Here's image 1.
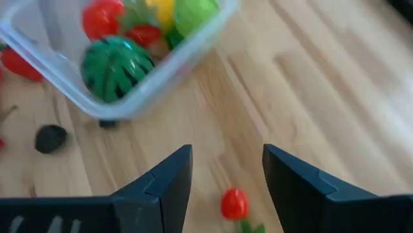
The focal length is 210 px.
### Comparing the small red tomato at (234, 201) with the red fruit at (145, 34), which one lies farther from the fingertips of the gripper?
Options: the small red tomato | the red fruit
the red fruit

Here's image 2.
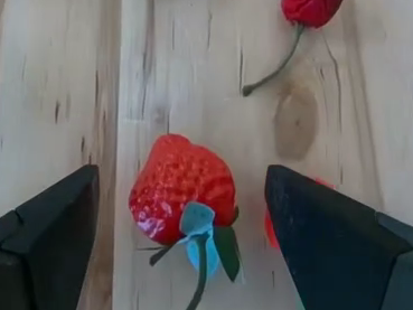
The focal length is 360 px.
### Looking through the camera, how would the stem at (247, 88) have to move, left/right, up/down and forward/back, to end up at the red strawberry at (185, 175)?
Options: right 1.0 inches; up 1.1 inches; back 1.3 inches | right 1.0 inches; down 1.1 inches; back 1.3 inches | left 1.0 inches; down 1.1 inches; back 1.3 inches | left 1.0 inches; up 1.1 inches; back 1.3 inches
left 1.0 inches; down 1.1 inches; back 1.3 inches

